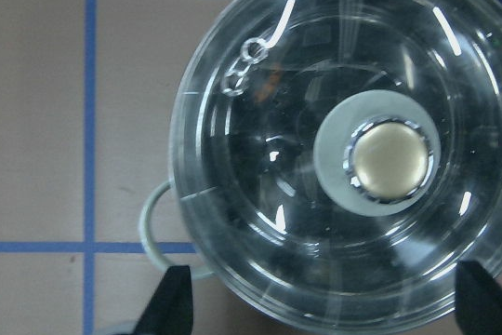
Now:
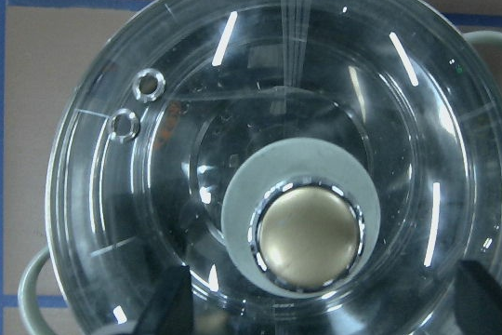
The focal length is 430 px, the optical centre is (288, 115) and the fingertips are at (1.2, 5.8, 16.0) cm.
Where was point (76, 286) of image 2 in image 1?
[192, 211]
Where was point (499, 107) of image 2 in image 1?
out of view
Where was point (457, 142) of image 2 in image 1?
[496, 105]
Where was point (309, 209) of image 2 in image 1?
[389, 139]
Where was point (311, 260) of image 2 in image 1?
[394, 177]
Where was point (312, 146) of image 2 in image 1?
[387, 96]
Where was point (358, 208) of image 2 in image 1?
[427, 138]
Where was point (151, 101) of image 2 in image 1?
[253, 64]
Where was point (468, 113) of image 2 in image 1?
out of view
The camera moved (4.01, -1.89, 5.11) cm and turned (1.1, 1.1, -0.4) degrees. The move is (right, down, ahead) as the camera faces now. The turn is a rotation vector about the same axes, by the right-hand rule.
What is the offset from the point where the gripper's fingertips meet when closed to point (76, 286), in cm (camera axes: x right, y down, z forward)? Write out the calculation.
Same point in image 1: (192, 211)
Lens distortion: small
Without the rotation = (192, 211) rotated by (-1.1, -1.1, 0.4) degrees = (182, 219)
Disparity in x = 182 − 76 = 106 px
Pixels from centre = 182 − 288 = -106 px
Depth = (focal length × move right − pixels from centre × move ahead) / disparity = (430 × 4.01 − (-106) × 5.11) / 106 = (1724.3 − (-541.66)) / 106 = 2265.96 / 106 = 21.4 cm
Right of the camera = (x − centre x) × depth / focal length = (76 − 288) × 21.4 / 430 = -10.6 cm
Down from the camera = (y − centre y) × depth / focal length = (286 − 115) × 21.4 / 430 = 8.5 cm
Offset = (right, down, depth) − fingertips = (-10.6, 8.5, 21.4) − (1.2, 5.8, 16.0) = (-11.8, 2.7, 5.4) cm
Between the fingers? no
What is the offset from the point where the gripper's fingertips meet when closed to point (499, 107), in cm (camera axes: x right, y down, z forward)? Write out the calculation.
Same point in image 1: out of view, so can't triangulate
Depth ≈ 22.5 cm
Right of the camera = (x − centre x) × depth / focal length = (499 − 288) × 22.5 / 430 = 11.0 cm
Down from the camera = (y − centre y) × depth / focal length = (107 − 115) × 22.5 / 430 = -0.4 cm
Offset = (right, down, depth) − fingertips = (11.0, -0.4, 22.5) − (1.2, 5.8, 16.0) = (9.8, -6.2, 6.5) cm
Between the fingers? no
